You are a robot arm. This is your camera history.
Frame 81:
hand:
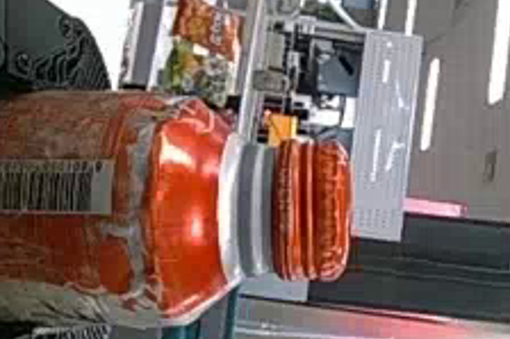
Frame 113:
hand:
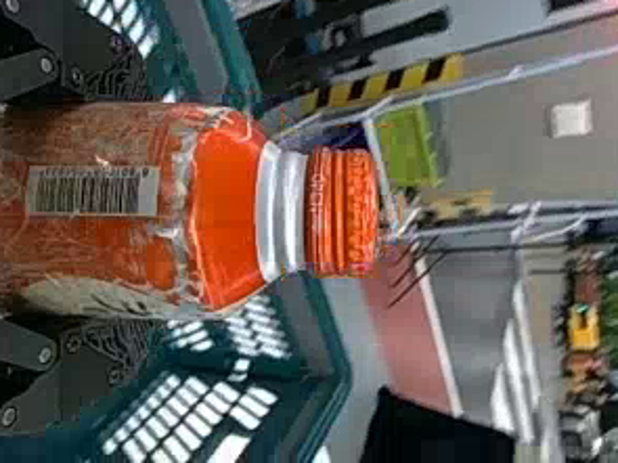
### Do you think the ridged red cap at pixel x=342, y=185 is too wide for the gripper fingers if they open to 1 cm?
yes

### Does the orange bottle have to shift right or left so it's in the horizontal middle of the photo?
right

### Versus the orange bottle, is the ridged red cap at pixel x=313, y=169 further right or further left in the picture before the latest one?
right

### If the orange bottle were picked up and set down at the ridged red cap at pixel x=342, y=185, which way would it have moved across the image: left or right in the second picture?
right

